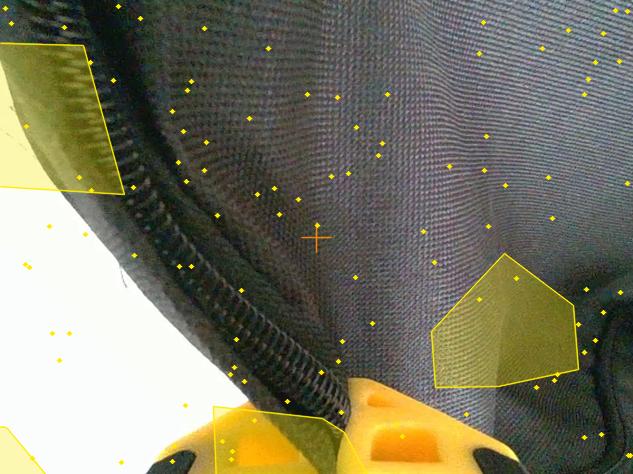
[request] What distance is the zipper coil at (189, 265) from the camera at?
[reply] approximately 6.1 cm
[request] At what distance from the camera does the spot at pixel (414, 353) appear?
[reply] approximately 10.0 cm
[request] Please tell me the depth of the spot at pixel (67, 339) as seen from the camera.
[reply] approximately 17.1 cm
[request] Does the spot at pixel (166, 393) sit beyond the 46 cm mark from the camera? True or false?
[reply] false
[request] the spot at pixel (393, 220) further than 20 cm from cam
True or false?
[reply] false
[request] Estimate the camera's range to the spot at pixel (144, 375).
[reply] approximately 18.6 cm
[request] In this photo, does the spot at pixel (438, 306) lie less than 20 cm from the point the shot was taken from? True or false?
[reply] true
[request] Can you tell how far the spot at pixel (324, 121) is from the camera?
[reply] approximately 9.1 cm
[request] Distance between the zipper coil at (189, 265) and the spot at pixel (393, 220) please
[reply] approximately 5.1 cm
